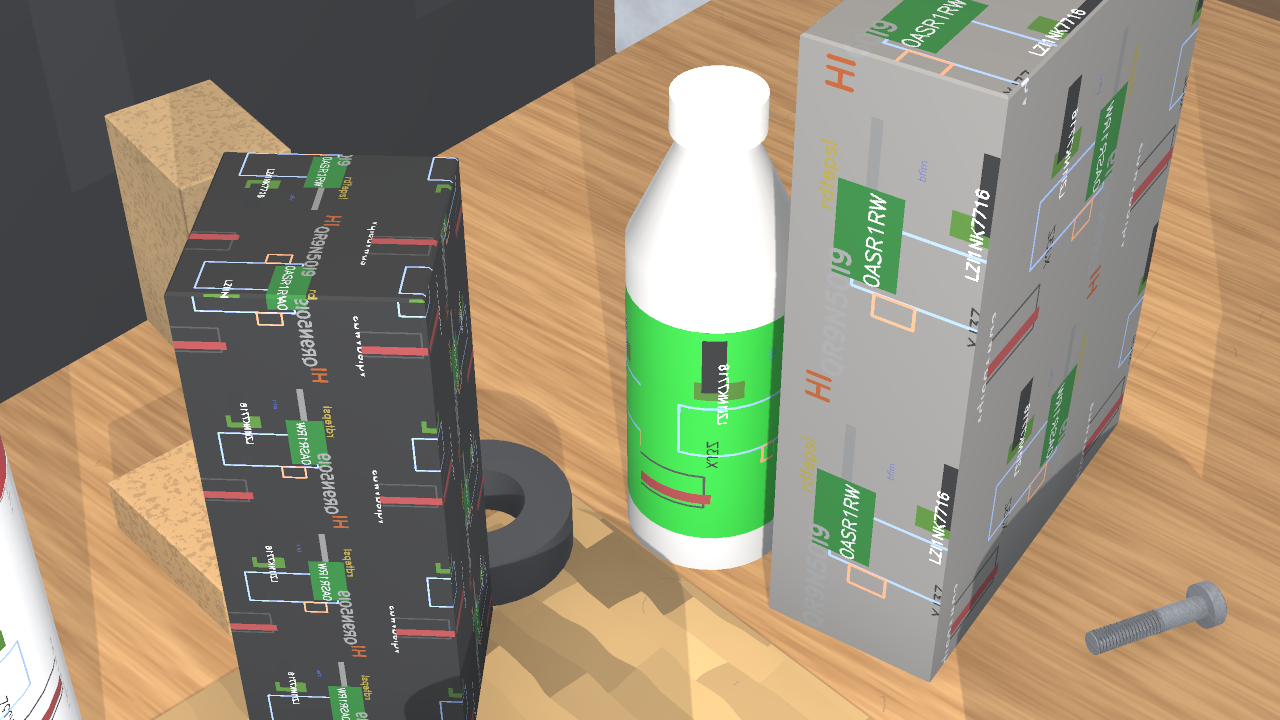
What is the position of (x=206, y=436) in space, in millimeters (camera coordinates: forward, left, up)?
(494, 114, -20)

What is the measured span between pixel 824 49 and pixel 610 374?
257mm

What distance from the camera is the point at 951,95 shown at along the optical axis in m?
0.476

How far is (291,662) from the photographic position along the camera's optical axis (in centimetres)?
54.7

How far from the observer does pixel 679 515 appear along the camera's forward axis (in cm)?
62.8

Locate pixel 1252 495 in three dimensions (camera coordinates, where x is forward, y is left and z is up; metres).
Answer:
(0.669, -0.218, -0.048)

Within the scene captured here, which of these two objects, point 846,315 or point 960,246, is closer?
point 960,246

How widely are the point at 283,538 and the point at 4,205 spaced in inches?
21.25

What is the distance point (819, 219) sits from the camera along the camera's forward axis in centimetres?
52.3

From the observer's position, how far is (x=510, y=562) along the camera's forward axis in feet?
2.025

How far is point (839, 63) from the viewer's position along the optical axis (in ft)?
1.608

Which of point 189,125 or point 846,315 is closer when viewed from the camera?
point 846,315

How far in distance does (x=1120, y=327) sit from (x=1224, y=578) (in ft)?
0.302

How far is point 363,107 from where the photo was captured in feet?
3.814

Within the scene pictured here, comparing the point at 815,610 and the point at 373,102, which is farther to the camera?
the point at 373,102

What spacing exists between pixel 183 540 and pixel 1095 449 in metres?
0.324

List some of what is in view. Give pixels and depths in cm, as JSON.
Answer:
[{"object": "bolt", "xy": [1163, 619], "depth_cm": 60.8}, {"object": "bottle", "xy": [707, 328], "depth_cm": 57.7}]

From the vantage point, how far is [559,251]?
789 mm
